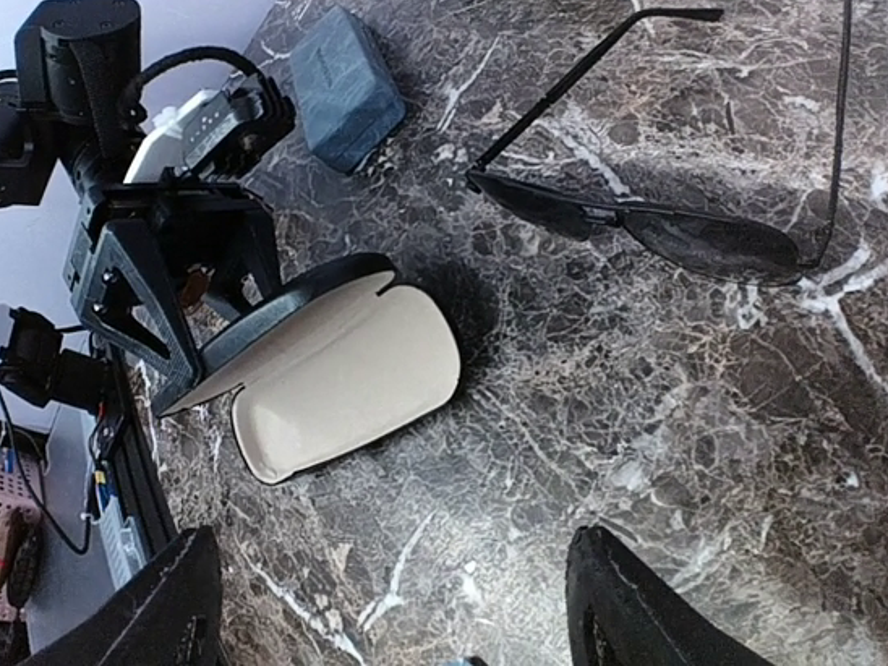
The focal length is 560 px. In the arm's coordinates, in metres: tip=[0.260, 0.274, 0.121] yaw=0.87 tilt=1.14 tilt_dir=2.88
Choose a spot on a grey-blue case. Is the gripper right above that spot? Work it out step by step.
Grey-blue case: pixel (345, 86)
Going straight down, the gripper lands at: (617, 549)
Error right in the image ≈ -0.114 m
Error up in the image ≈ 0.284 m
Image right, in the arm's axes = (cos(yaw), sin(yaw)) = (cos(0.87), sin(0.87)) = (0.645, 0.764)
Image up, in the arm's axes = (-sin(yaw), cos(yaw)) = (-0.764, 0.645)
Move = error right × image right + error up × image up = -0.114 × (0.645, 0.764) + 0.284 × (-0.764, 0.645) = (-0.291, 0.096) m
New position = tip + move = (0.260, 0.274) + (-0.291, 0.096) = (-0.031, 0.370) m
Distance to move = √((-0.291)² + 0.096²) = 0.306 m
Lined up (within 0.02 m)? 0.306 ≥ 0.02, so no
